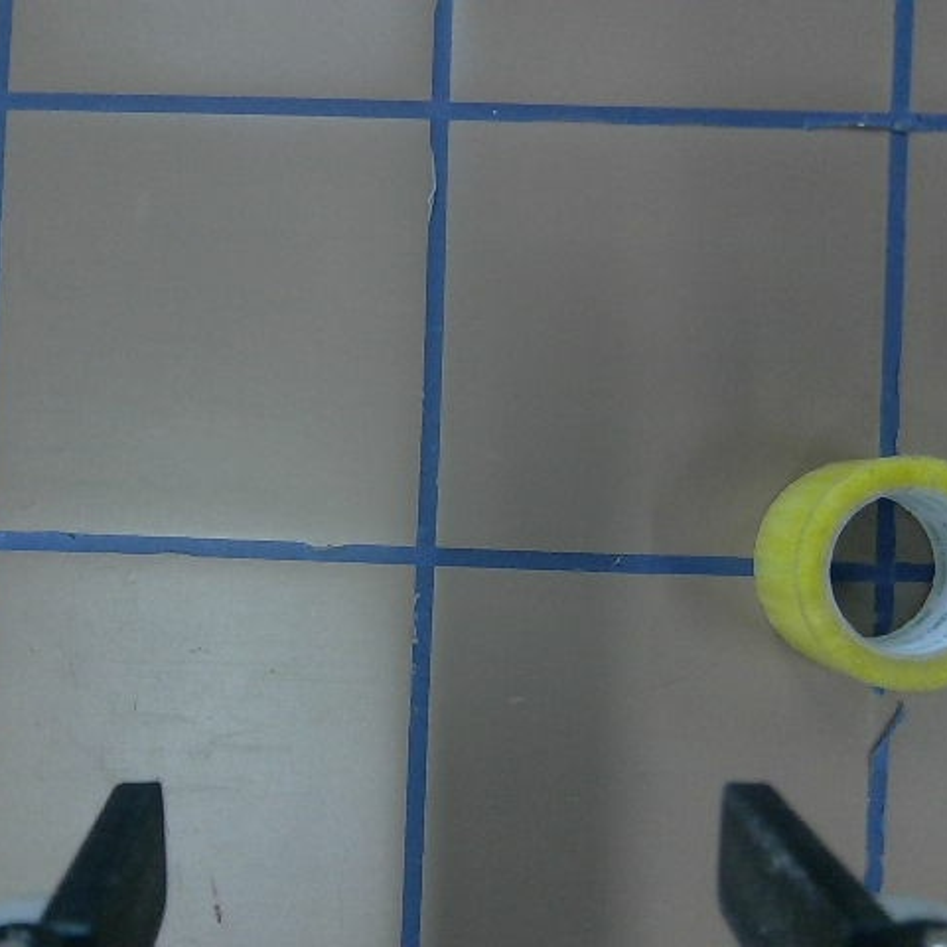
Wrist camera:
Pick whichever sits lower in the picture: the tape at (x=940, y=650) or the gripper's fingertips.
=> the gripper's fingertips
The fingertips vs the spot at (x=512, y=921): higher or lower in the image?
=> higher
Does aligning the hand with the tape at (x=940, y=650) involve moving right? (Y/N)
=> Y
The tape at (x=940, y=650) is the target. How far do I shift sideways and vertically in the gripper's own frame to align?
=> right by 25.9 cm and down by 5.5 cm
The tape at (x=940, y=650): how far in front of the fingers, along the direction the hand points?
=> 27.1 cm
